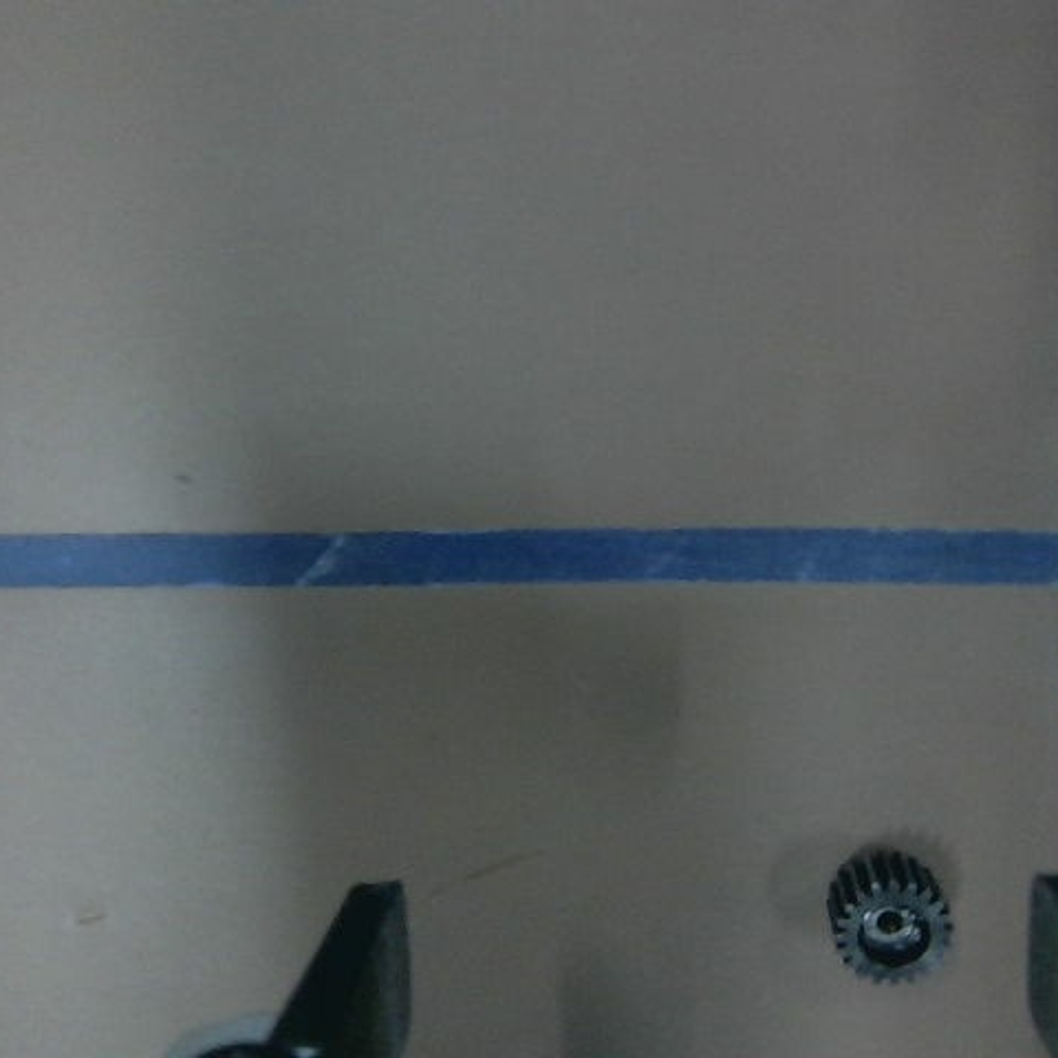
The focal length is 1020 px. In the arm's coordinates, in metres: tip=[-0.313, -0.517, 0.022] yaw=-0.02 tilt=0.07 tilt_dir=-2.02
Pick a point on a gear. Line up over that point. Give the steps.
Gear: at (887, 909)
Spot straight below the gripper: (704, 804)
Gap right in the image: about 0.034 m
Gap up in the image: about -0.018 m
Image right, in the arm's axes = (cos(yaw), sin(yaw)) = (cos(-0.02), sin(-0.02)) = (1.000, -0.020)
Image up, in the arm's axes = (-sin(yaw), cos(yaw)) = (0.020, 1.000)
Move = gap right * image right + gap up * image up = 0.034 * (1.000, -0.020) + (-0.018) * (0.020, 1.000) = (0.034, -0.019) m
New position = tip + move = (-0.313, -0.517) + (0.034, -0.019) = (-0.279, -0.536) m
Length of the move = sqrt(0.034^2 + (-0.019)^2) = 0.039 m
Already lined up (within 0.02 m)? 0.039 >= 0.02, so no
